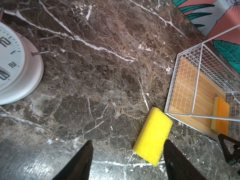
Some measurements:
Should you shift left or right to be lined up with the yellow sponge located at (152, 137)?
right
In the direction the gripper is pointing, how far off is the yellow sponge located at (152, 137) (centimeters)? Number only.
11.8
